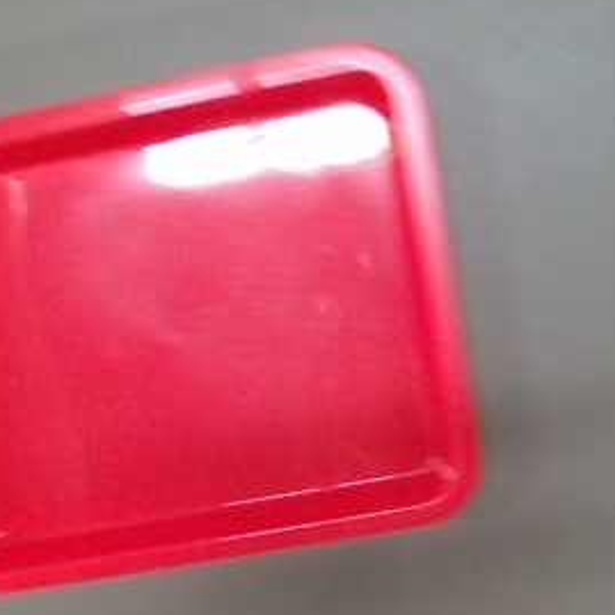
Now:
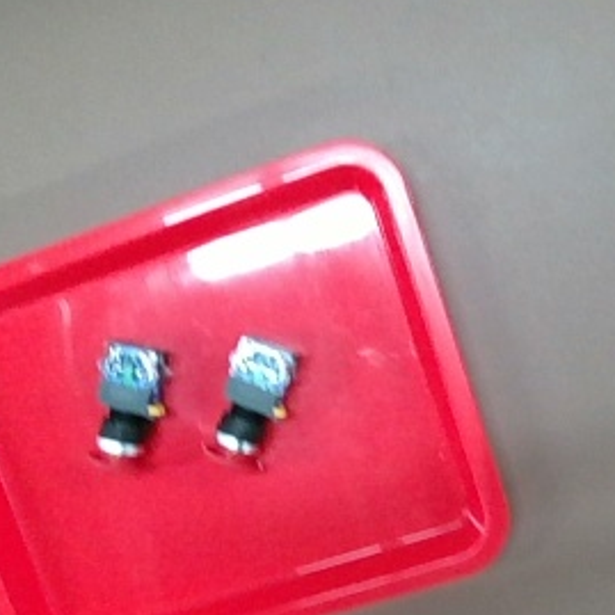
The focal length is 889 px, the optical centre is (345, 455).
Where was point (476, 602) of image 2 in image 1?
[431, 553]
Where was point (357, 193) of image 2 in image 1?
[367, 103]
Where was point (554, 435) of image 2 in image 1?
[534, 391]
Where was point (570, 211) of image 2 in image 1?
[586, 157]
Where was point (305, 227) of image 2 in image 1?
[304, 132]
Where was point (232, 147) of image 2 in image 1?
[232, 31]
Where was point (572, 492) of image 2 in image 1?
[544, 452]
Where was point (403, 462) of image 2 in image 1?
[375, 401]
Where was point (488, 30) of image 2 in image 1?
out of view
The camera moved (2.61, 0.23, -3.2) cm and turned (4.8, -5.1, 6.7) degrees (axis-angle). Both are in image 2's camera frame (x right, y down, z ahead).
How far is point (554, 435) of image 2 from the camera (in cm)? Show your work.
Match in image 1: (534, 391)
Lens distortion: small
With the camera's turn undone = (534, 391) rotated by (-4.8, 5.1, -6.7) degrees = (613, 438)
Disparity in x = 613 - 554 = 59 px
Pixels from centre = 613 - 345 = 268 px
Depth = (focal length * move right - pixels from centre * move ahead) / disparity = (889 * 2.61 - 268 * (-3.2)) / 59 = (2320.29 - (-857.6)) / 59 = 3177.89 / 59 = 53.9 cm
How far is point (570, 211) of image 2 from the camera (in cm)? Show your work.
Match in image 1: (586, 157)
Lens distortion: small
With the camera's turn undone = (586, 157) rotated by (-4.8, 5.1, -6.7) degrees = (633, 201)
Disparity in x = 633 - 570 = 63 px
Pixels from centre = 633 - 345 = 288 px
Depth = (focal length * move right - pixels from centre * move ahead) / disparity = (889 * 2.61 - 288 * (-3.2)) / 63 = (2320.29 - (-921.6)) / 63 = 3241.89 / 63 = 51.5 cm
